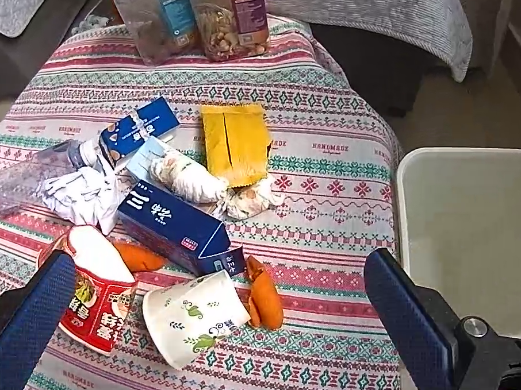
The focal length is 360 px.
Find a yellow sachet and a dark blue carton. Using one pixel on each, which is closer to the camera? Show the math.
Yellow sachet: pixel (236, 131), depth ≈ 38.6 cm
Dark blue carton: pixel (172, 227), depth ≈ 31.4 cm
Compare the depths: 31.4 < 38.6
Closer to the camera: dark blue carton
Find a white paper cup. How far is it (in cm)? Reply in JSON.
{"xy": [188, 318], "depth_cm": 27.1}
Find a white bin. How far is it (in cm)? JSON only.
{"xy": [482, 238], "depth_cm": 43.0}
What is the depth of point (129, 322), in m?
0.326
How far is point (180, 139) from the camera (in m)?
0.437
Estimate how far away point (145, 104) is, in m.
0.465
